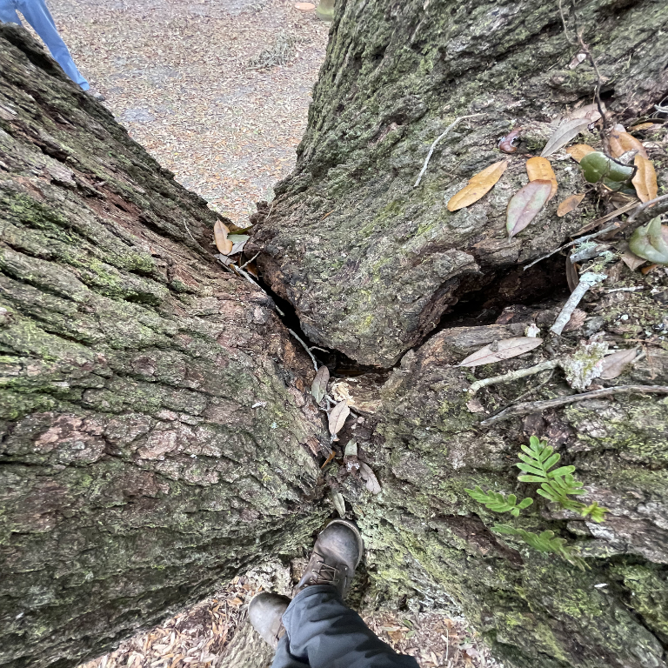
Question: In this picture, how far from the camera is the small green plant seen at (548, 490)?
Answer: 20.3 in

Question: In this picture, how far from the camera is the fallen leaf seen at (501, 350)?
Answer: 22.8 in

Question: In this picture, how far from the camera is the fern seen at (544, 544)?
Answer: 20.9 in

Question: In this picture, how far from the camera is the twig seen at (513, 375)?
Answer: 22.3 in

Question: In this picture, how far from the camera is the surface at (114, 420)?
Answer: 20.7 in

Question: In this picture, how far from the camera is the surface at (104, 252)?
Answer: 22.4 in

